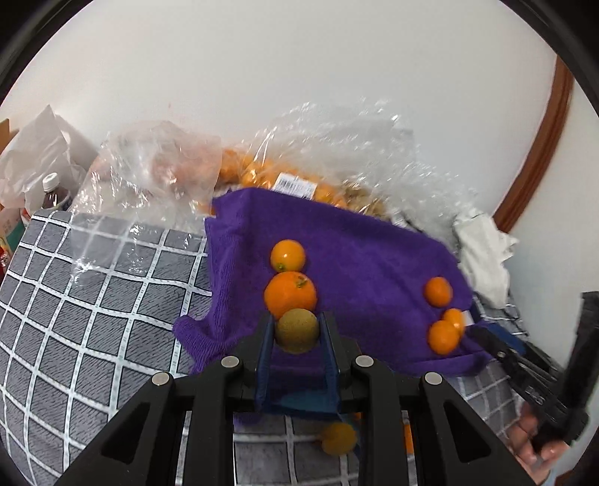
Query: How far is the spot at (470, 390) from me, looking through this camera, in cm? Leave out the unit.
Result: 18.5
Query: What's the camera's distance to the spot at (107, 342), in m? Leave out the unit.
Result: 0.124
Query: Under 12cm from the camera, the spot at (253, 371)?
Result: yes
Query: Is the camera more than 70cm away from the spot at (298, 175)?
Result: no
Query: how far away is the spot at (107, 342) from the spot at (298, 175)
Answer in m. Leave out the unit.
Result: 0.318
